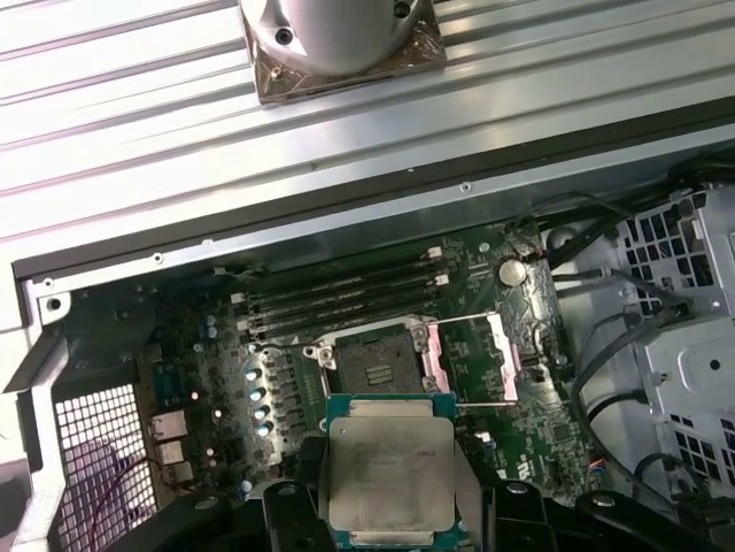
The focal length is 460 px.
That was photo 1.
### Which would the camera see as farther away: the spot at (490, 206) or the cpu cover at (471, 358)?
That's the cpu cover at (471, 358).

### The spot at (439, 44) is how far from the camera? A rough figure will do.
Around 37cm.

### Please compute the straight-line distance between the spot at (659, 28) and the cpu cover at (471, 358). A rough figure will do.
About 31cm apart.

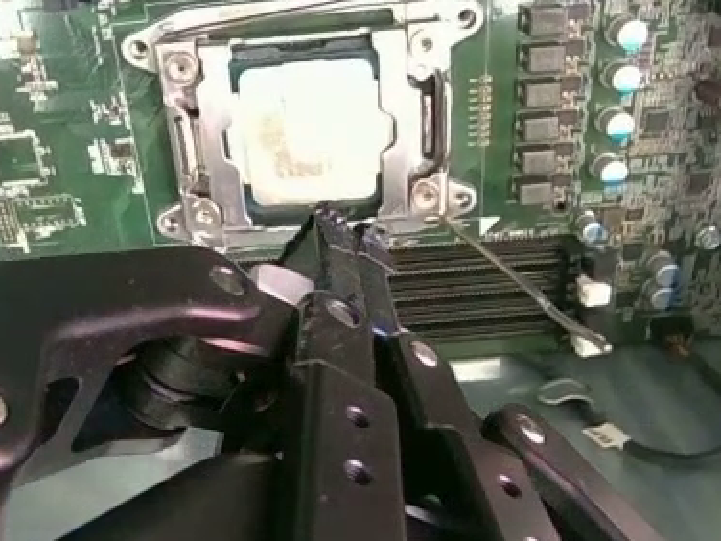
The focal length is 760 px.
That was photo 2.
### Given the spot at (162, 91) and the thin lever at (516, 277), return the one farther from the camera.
The thin lever at (516, 277) is further away.

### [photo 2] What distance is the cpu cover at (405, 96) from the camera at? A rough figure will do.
I'd say 22cm.

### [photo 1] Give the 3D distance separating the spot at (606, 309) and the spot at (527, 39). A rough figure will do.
Roughly 23cm in a straight line.

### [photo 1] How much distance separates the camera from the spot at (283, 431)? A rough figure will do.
It's roughly 34cm from the lens.

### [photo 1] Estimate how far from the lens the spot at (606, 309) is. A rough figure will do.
About 35cm from the camera.

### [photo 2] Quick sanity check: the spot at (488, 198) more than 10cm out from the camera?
yes

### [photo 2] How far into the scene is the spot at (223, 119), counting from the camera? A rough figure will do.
Estimated at 22cm.

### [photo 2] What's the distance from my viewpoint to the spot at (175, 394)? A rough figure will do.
The camera is 10cm from the spot at (175, 394).

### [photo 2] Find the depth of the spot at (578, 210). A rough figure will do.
The camera is 25cm from the spot at (578, 210).

